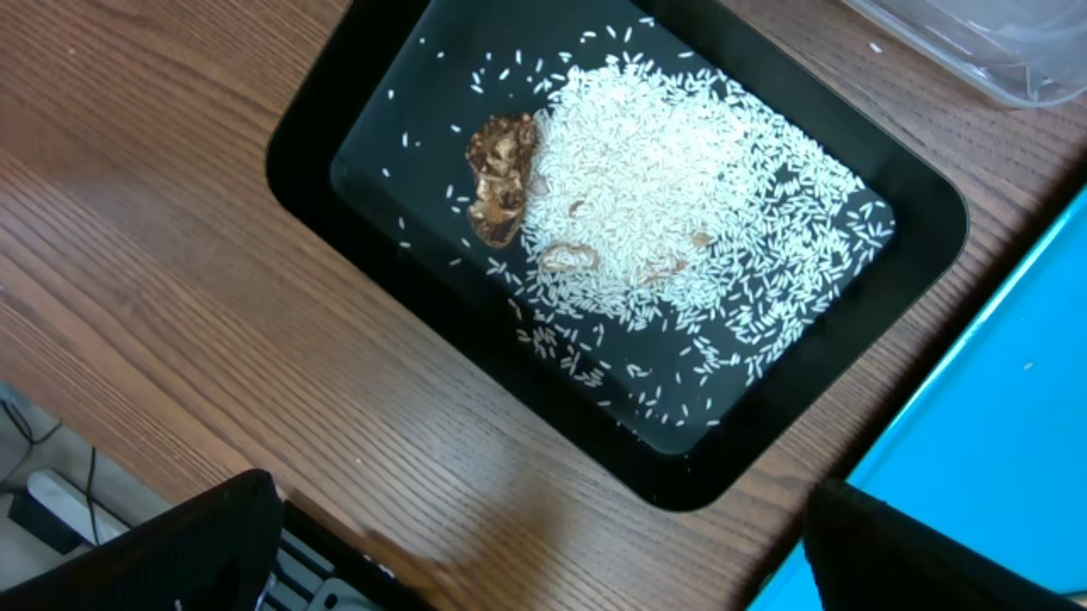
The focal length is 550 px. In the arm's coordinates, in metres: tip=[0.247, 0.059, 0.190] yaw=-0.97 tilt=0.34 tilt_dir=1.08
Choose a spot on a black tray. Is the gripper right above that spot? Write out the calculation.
Black tray: pixel (333, 146)
Spot straight below the gripper: (604, 317)
Error right in the picture ≈ -0.144 m
Error up in the picture ≈ 0.087 m
Picture right, in the arm's axes = (cos(yaw), sin(yaw)) = (cos(-0.97), sin(-0.97)) = (0.565, -0.825)
Picture up, in the arm's axes = (-sin(yaw), cos(yaw)) = (0.825, 0.565)
Move = error right × picture right + error up × picture up = -0.144 × (0.565, -0.825) + 0.087 × (0.825, 0.565) = (-0.010, 0.168) m
Goal = tip + move = (0.247, 0.059) + (-0.010, 0.168) = (0.237, 0.227) m
Length of the move = √((-0.010)² + 0.168²) = 0.168 m
Lined up (within 0.02 m)? 0.168 ≥ 0.02, so no
